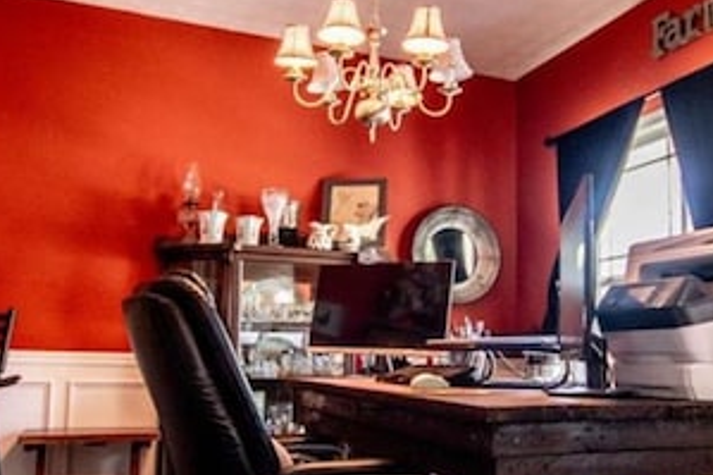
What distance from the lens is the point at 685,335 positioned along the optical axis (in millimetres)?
1580

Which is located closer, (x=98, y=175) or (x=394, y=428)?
(x=394, y=428)

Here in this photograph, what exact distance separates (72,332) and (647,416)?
3432mm

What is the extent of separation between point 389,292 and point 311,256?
1581 mm

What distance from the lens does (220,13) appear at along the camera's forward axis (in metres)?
4.44

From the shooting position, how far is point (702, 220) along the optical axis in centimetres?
328

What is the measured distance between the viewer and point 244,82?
4617 millimetres

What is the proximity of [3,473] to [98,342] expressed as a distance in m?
0.79

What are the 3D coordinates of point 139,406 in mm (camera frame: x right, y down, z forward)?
(-1163, 927, 4182)

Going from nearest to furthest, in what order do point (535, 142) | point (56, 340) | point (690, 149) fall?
point (690, 149) < point (56, 340) < point (535, 142)

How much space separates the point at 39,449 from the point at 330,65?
7.41 feet

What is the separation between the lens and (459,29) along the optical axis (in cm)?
450

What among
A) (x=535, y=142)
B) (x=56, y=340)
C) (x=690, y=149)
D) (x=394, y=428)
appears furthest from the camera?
(x=535, y=142)

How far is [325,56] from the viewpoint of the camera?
9.93ft

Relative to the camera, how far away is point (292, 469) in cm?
166

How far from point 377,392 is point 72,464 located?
279cm

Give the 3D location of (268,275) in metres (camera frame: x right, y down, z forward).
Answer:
(-0.48, 0.22, 4.32)

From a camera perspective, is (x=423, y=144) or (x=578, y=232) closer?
(x=578, y=232)

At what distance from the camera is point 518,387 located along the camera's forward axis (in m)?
2.01

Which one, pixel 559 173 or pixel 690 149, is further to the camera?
pixel 559 173

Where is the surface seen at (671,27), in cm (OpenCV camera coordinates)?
(156, -103, 367)

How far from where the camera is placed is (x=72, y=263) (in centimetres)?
421

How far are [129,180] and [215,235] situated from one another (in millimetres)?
607
